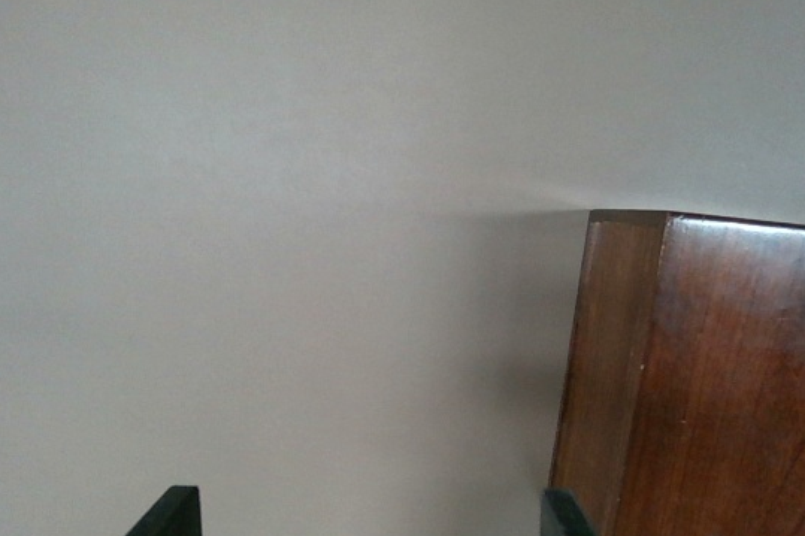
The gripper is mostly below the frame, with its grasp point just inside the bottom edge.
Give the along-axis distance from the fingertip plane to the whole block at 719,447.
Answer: 26.2 centimetres
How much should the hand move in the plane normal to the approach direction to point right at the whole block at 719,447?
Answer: 24.5 centimetres right and 7.1 centimetres down
